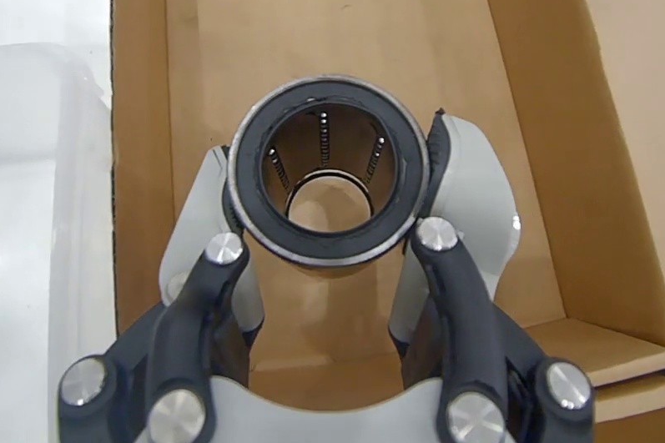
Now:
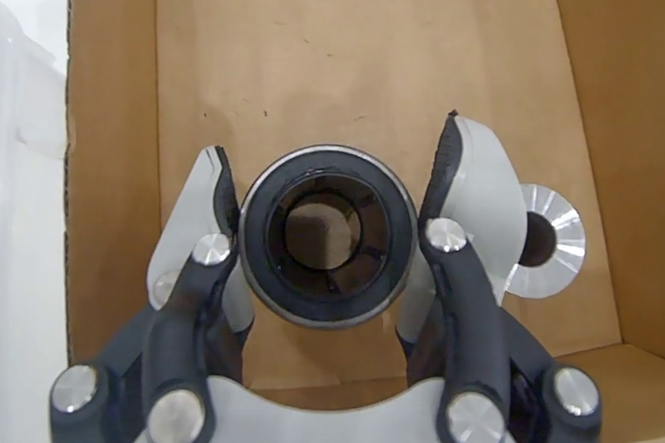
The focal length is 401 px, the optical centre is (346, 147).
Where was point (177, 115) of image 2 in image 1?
[186, 140]
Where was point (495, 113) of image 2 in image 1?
hidden
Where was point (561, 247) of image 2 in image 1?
hidden
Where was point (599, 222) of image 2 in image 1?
[541, 219]
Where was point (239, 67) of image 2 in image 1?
[239, 99]
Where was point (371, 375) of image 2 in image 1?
[358, 355]
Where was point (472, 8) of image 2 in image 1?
[430, 47]
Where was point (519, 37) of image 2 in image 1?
[469, 69]
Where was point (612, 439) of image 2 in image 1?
hidden
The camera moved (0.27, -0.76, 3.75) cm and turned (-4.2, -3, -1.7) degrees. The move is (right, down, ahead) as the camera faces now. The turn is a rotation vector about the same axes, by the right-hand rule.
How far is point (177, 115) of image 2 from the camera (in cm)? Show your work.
Match in image 1: (186, 140)
Lens distortion: small
Corrected for the turn = (186, 140) rotated by (4.2, 3, 1.7) degrees = (210, 107)
Shift in x = 210 − 177 = 33 px
Pixels from centre = 210 − 346 = -136 px
Depth = (focal length × move right − pixels from centre × move ahead) ÷ shift = (401 × 0.27 − (-136) × 3.75) ÷ 33 = (108.27 − (-510)) ÷ 33 = 618.27 ÷ 33 = 18.7 cm
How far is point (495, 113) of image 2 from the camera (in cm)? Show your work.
Match in image 1: hidden, so can't triangulate
Depth by eye ≈ 19.0 cm
